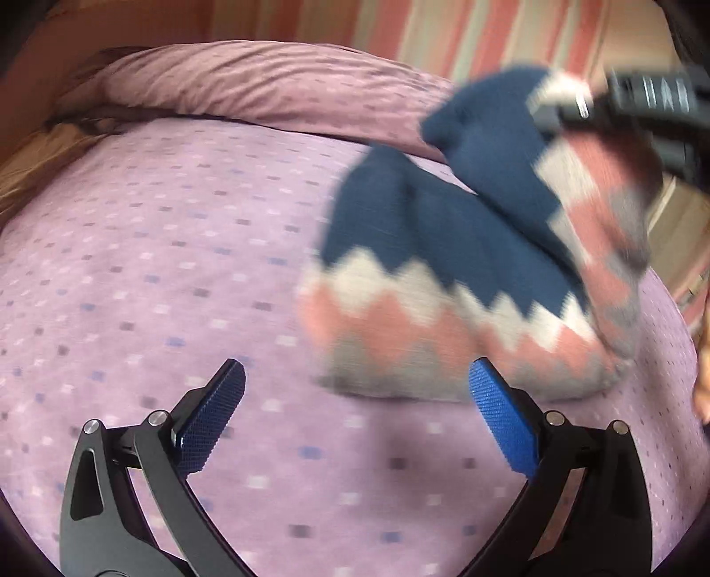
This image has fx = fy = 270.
The picture puts the spot at (x=450, y=281) at a depth of twenty centimetres.
The picture puts the spot at (x=237, y=76) at a depth of forty centimetres.
The picture puts the spot at (x=143, y=184) at a depth of twenty-eight centimetres.
The picture puts the spot at (x=428, y=348) at a depth of sixteen centimetres.
The picture puts the spot at (x=169, y=130) at a depth of forty-one centimetres.
The picture puts the spot at (x=154, y=279) at a depth of nineteen centimetres.
The estimated depth of the spot at (x=365, y=306) from the camera is seventeen centimetres.
